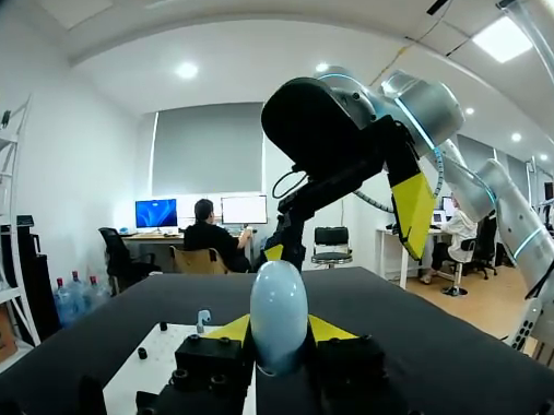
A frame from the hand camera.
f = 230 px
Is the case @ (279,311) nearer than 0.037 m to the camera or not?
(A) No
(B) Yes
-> (A) No
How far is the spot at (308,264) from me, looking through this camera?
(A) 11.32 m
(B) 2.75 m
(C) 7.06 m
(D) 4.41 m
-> (B) 2.75 m
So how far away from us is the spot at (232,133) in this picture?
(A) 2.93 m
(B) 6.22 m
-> (A) 2.93 m
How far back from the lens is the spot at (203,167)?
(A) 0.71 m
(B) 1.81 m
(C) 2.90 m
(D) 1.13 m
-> (C) 2.90 m
